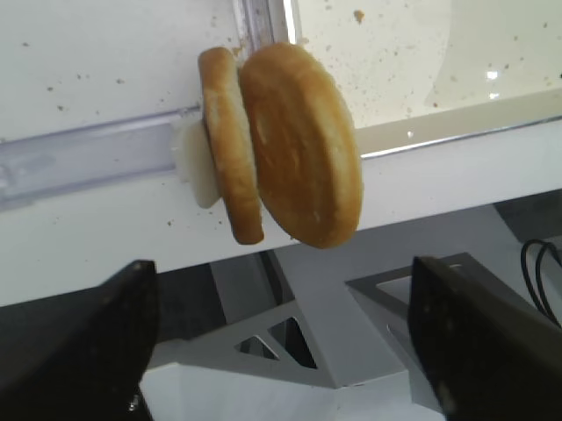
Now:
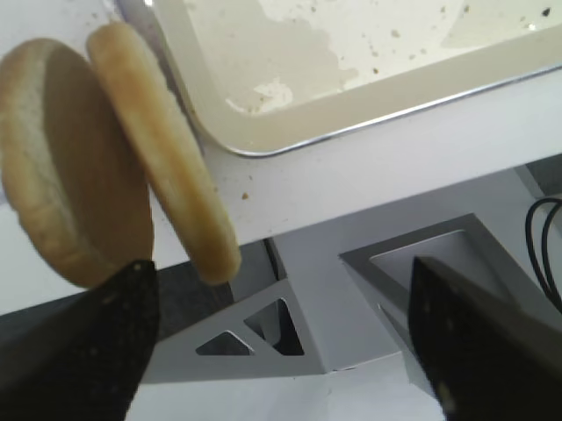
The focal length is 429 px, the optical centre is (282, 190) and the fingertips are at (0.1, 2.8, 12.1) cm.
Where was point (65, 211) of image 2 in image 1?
[253, 168]
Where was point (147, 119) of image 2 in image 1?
[329, 104]
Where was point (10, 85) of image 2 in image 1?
[221, 74]
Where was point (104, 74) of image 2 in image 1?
[293, 72]
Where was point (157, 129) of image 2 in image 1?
[336, 112]
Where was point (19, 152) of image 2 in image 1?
[231, 119]
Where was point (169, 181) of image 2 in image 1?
[338, 148]
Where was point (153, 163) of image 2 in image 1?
[328, 135]
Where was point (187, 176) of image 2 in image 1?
[351, 146]
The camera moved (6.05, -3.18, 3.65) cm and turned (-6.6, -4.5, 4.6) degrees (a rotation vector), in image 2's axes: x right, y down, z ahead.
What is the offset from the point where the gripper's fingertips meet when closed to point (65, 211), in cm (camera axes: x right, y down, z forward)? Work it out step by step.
In image 1: (253, 168)
Lens distortion: small
Without the rotation = (253, 168) rotated by (6.6, 4.5, -4.6) degrees = (283, 119)
Parallax in x = 283 - 65 = 218 px
Pixels from centre = 283 - 282 = 1 px
Depth = (focal length * move right - pixels from centre * move ahead) / parallax = (429 * 6.05 - 1 * 3.65) / 218 = (2595.45 - 3.65) / 218 = 2591.8 / 218 = 11.9 cm
Right of the camera = (x - centre x) * depth / focal length = (65 - 282) * 11.9 / 429 = -6.0 cm
Down from the camera = (y - centre y) * depth / focal length = (211 - 190) * 11.9 / 429 = 0.6 cm
From the fingertips = (right, down, depth) - fingertips = (-6.0, 0.6, 11.9) - (0.1, 2.8, 12.1) = (-6.1, -2.2, -0.2) cm
Would the fingertips close on that exact spot? no
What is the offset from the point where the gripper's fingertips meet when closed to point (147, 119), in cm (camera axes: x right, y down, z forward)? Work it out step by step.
In image 1: (329, 104)
Lens distortion: small
Without the rotation = (329, 104) rotated by (6.6, 4.5, -4.6) degrees = (356, 45)
Parallax in x = 356 - 147 = 209 px
Pixels from centre = 356 - 282 = 74 px
Depth = (focal length * move right - pixels from centre * move ahead) / parallax = (429 * 6.05 - 74 * 3.65) / 209 = (2595.45 - 270.1) / 209 = 2325.35 / 209 = 11.1 cm
Right of the camera = (x - centre x) * depth / focal length = (147 - 282) * 11.1 / 429 = -3.5 cm
Down from the camera = (y - centre y) * depth / focal length = (119 - 190) * 11.1 / 429 = -1.8 cm
From the fingertips = (right, down, depth) - fingertips = (-3.5, -1.8, 11.1) - (0.1, 2.8, 12.1) = (-3.6, -4.6, -1.0) cm
Would the fingertips close on that exact spot? no
